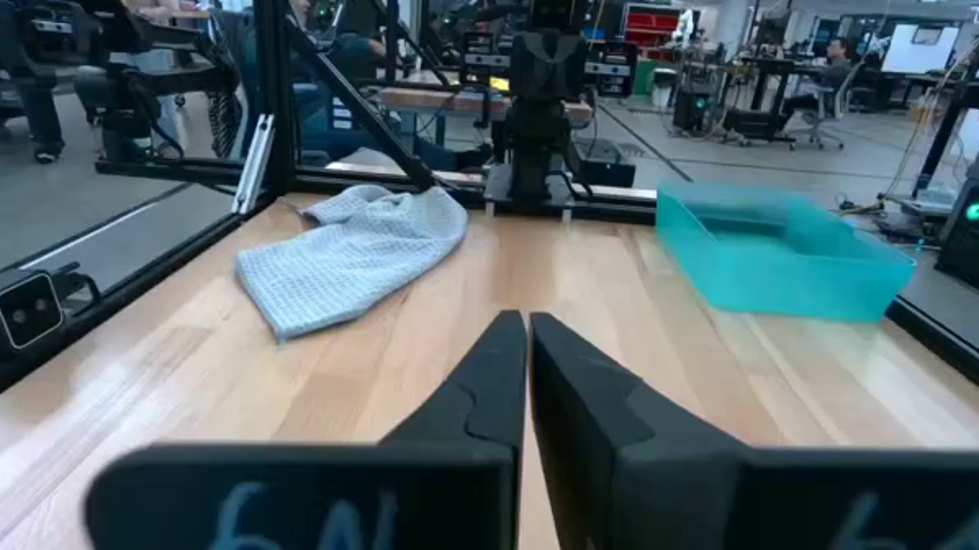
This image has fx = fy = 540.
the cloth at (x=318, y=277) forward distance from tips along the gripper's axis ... 36.7 centimetres
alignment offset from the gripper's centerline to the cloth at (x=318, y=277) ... Left: 15.7 centimetres, then down: 14.0 centimetres
